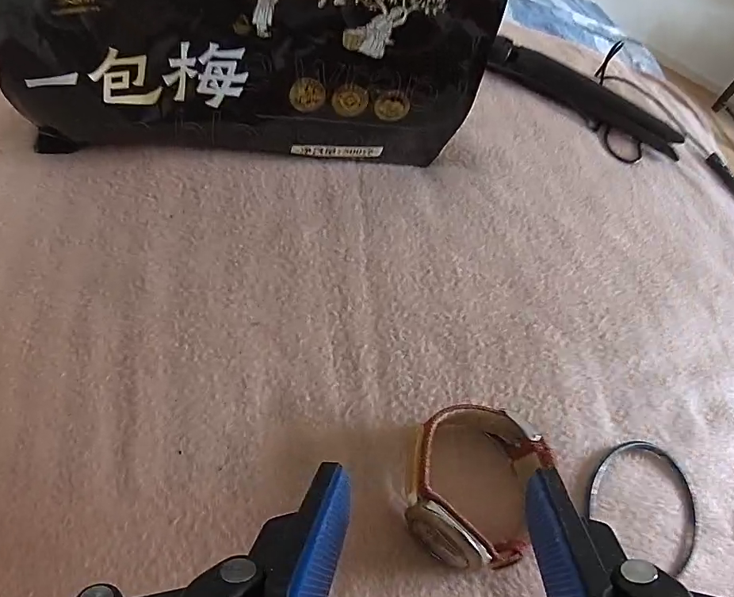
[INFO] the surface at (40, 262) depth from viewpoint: 18.0 centimeters
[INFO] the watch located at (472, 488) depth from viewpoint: 16.7 centimeters
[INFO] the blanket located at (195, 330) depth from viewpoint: 18.0 centimeters
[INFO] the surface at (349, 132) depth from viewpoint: 23.0 centimeters
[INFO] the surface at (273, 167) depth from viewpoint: 23.6 centimeters
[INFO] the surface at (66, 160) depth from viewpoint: 21.3 centimeters
